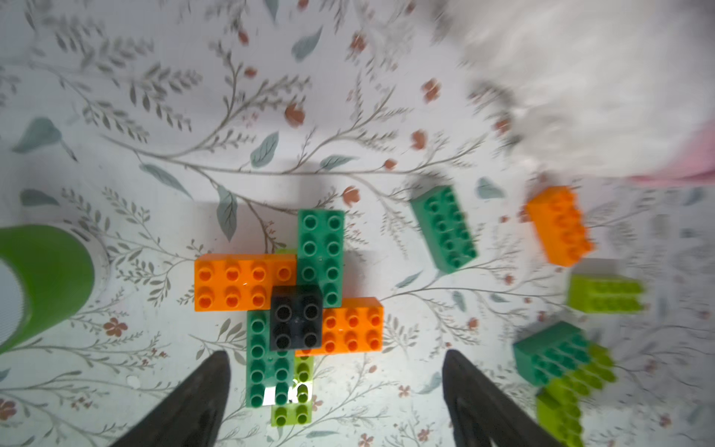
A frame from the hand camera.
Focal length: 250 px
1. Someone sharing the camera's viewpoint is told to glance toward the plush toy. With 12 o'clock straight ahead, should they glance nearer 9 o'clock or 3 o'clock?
3 o'clock
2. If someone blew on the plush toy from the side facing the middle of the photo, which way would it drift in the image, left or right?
right
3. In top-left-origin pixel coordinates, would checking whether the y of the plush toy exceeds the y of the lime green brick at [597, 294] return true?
no
